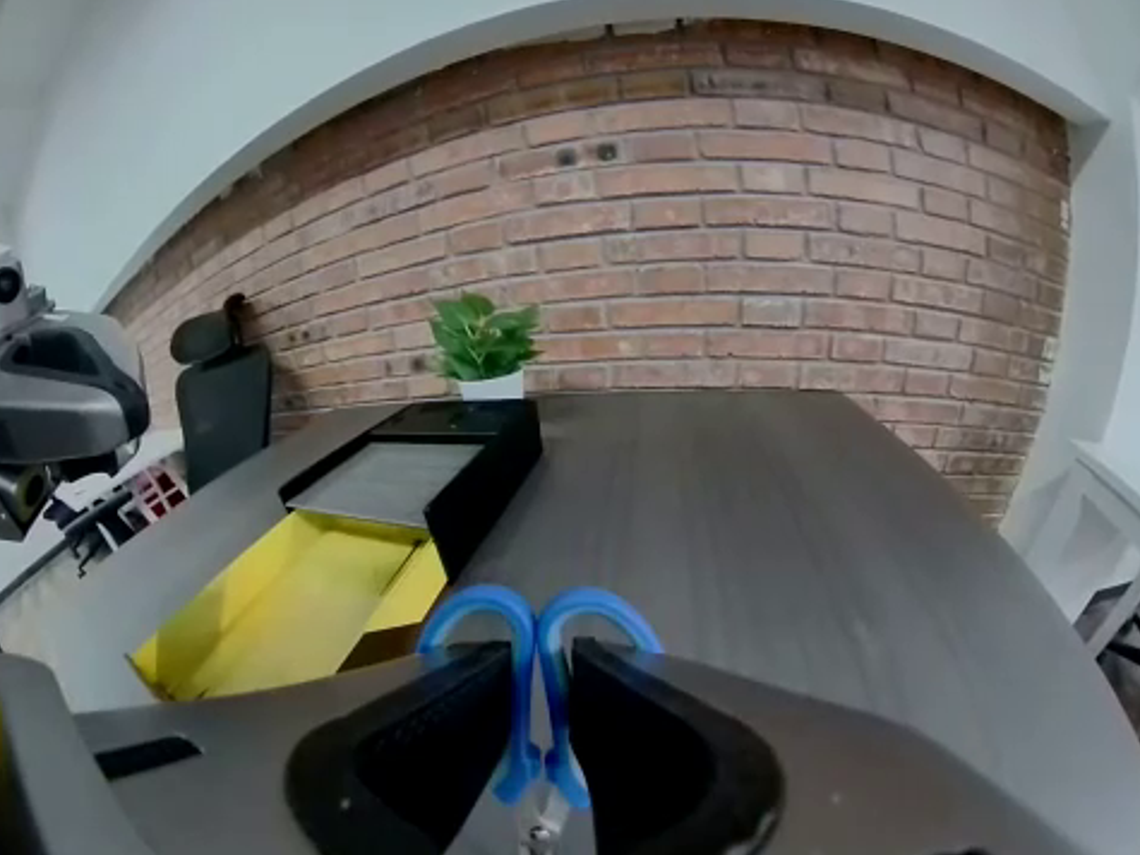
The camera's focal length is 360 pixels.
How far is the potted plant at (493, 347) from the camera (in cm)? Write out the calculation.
Real size ≈ 13.6 cm
Endpoints: (438, 347), (531, 347)
Size in pixels = 531 − 438 = 93 px
Distance = focal length × real size / size in pixels = 360 × 13.6 / 93 = 52.6 cm
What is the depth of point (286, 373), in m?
0.927
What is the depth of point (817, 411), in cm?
52.0
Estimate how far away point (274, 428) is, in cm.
104.5
